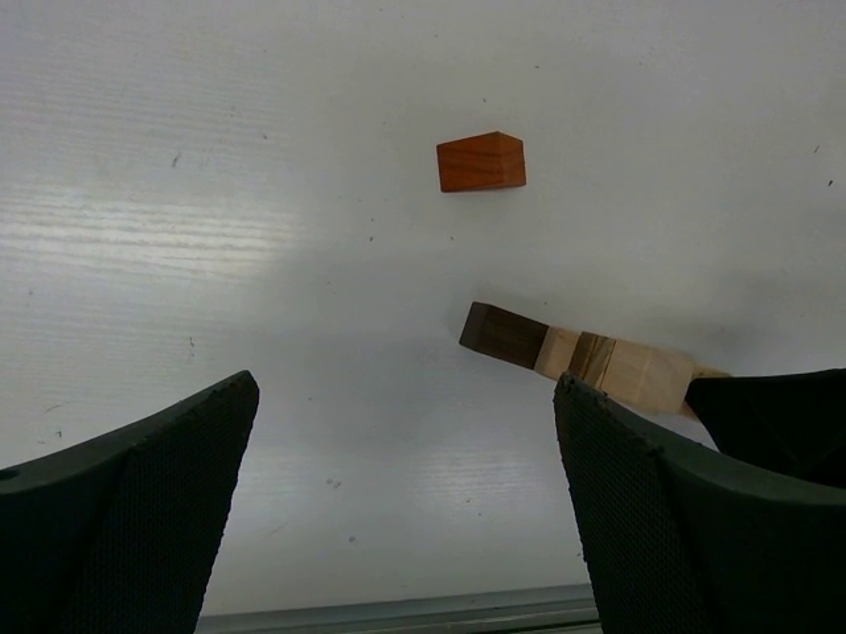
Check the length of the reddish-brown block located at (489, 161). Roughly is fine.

2 inches

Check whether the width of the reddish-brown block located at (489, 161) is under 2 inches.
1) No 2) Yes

2

